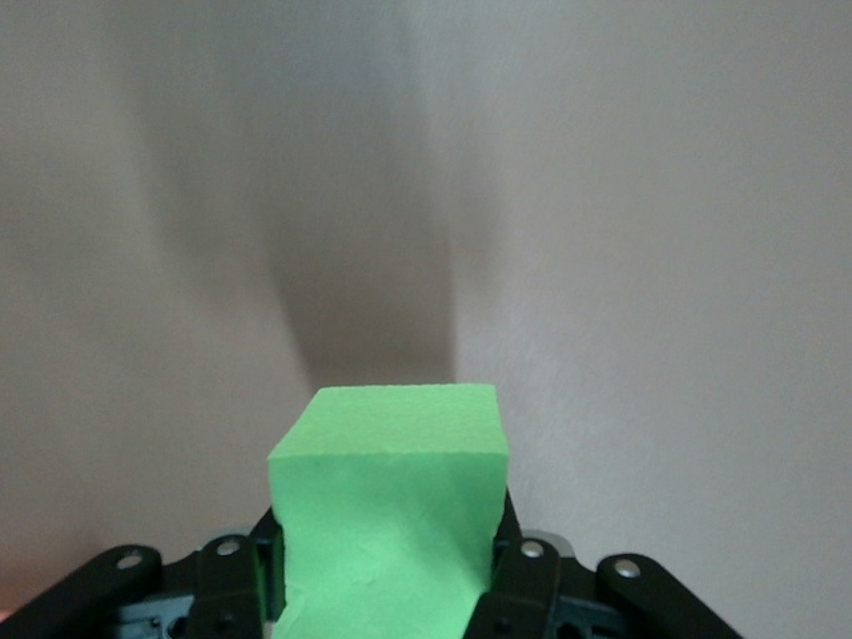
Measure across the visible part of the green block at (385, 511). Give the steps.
Real span ≈ 5.7 cm
Opposite edges: (274, 511), (501, 511)
Apparent span = 501 - 274 = 227 px
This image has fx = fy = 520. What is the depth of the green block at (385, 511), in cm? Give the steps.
Depth = focal length · real span / apparent span = 520 · 5.7 / 227 = 13.1 cm
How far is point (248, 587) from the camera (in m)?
0.10
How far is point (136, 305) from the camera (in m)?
0.23
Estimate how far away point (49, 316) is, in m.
0.23
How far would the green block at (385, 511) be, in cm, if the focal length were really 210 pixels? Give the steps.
Depth = focal length · real span / apparent span = 210 · 5.7 / 227 = 5.3 cm
